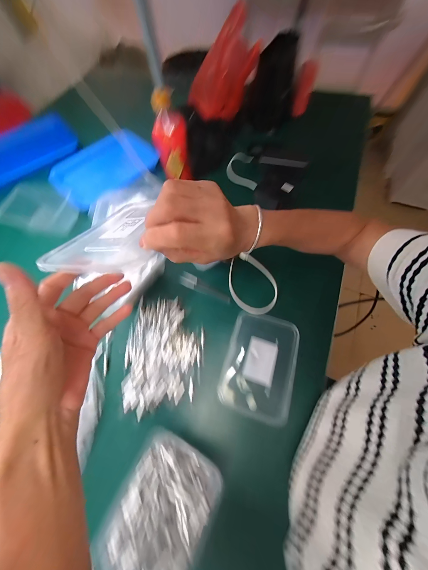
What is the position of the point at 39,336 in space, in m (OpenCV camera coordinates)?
(-0.129, 0.039, 0.145)

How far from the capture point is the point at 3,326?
59.7cm

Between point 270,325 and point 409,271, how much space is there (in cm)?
21.9

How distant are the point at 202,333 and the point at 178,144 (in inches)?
15.88

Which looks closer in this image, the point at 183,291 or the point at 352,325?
the point at 183,291

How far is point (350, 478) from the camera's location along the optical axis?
0.20 m

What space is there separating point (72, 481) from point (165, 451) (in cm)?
14.8

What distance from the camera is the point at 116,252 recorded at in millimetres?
210

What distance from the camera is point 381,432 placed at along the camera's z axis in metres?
0.21

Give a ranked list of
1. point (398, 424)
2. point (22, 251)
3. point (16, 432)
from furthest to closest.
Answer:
point (22, 251) > point (398, 424) > point (16, 432)

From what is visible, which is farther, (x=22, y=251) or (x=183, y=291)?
(x=22, y=251)

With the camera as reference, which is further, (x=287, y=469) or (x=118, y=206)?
(x=118, y=206)

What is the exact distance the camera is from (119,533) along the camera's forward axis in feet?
0.79

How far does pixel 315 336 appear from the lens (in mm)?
432

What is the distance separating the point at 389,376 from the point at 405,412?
0.138 feet

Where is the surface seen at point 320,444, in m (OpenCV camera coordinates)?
(0.135, 0.203, 0.248)

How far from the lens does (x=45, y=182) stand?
578 millimetres

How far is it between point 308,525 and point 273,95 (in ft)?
4.19

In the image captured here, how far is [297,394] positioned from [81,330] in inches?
15.94

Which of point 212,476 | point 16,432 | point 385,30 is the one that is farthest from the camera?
point 385,30

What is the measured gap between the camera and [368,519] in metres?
0.16

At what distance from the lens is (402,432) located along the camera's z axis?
0.19 metres

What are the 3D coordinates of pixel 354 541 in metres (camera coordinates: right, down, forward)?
(0.117, 0.213, 0.162)
